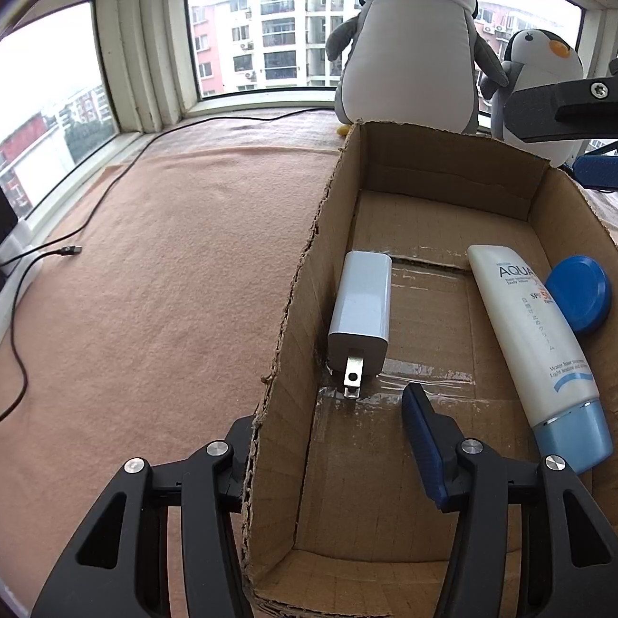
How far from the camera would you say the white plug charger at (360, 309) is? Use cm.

Measured from the camera, the white plug charger at (360, 309) is 11.6 cm away.

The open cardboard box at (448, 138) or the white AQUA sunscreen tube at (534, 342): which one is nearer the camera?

Comparing how far the open cardboard box at (448, 138) and the white AQUA sunscreen tube at (534, 342) are from the camera, the nearer is the white AQUA sunscreen tube.

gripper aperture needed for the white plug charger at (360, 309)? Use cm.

From the image, the width of the white plug charger at (360, 309) is estimated at 2.2 cm.

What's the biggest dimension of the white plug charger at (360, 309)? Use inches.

At its longest, the white plug charger at (360, 309) measures roughly 2.6 in.

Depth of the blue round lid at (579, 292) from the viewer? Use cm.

The blue round lid at (579, 292) is at a depth of 13.1 cm.

